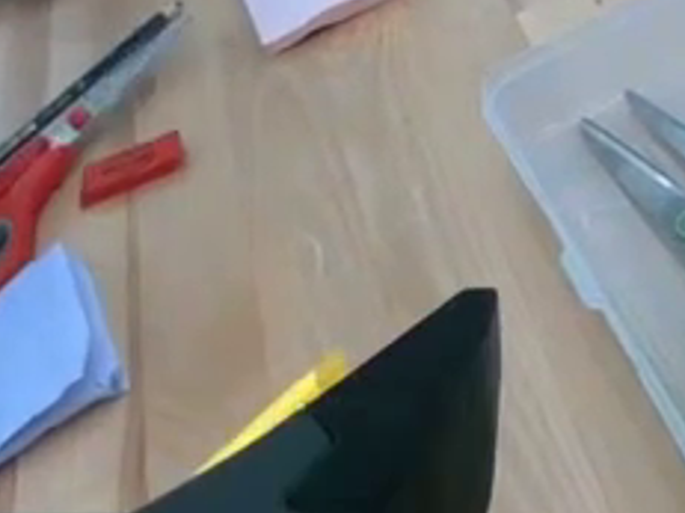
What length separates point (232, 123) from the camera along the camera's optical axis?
0.456 m

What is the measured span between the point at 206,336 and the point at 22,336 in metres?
0.077

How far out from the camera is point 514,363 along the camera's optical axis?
0.320 metres

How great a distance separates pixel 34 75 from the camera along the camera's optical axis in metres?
0.541

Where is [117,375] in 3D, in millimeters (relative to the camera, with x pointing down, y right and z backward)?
(42, -79, -383)

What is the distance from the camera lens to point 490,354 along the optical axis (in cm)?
9.3

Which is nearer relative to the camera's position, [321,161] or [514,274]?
[514,274]

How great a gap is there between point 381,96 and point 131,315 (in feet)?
0.447

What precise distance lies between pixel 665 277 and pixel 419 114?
14.3 centimetres

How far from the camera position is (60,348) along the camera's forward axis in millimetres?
397

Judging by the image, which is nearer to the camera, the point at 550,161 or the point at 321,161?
the point at 550,161

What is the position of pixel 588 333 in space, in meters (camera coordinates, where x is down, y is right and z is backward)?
(0.026, 0.082, -0.315)

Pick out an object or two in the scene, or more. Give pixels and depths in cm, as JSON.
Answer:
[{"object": "box", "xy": [633, 66], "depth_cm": 36.2}]

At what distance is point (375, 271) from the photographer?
36.8 cm

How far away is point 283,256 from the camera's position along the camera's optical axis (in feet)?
1.282

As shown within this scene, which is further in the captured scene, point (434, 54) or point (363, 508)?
point (434, 54)

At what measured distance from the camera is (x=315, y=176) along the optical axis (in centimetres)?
41.4

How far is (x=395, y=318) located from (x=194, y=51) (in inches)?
8.61
